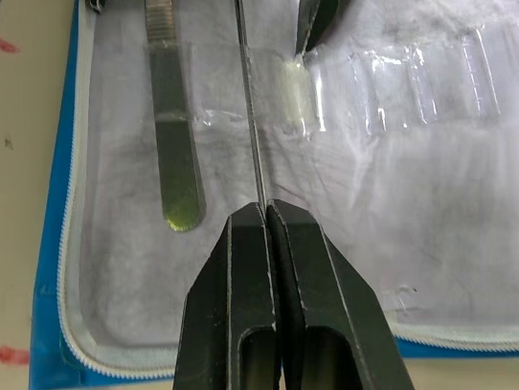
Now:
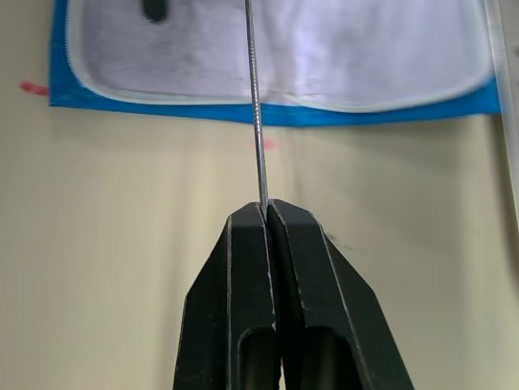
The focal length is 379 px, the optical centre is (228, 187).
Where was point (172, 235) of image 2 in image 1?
out of view
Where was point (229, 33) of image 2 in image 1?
hidden
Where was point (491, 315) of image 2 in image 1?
out of view
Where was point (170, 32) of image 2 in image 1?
[206, 244]
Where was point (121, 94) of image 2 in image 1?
[139, 353]
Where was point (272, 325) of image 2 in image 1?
on the gripper
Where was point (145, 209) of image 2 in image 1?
out of view
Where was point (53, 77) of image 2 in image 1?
[41, 335]
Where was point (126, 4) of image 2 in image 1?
[143, 211]
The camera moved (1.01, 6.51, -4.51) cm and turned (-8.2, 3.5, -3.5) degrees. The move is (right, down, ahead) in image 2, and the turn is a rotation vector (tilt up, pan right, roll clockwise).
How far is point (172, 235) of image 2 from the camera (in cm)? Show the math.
Match in image 1: out of view, so can't triangulate
Estimated depth ≈ 15.6 cm
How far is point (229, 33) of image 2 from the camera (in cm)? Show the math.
Match in image 1: hidden, so can't triangulate
Estimated depth ≈ 16.4 cm
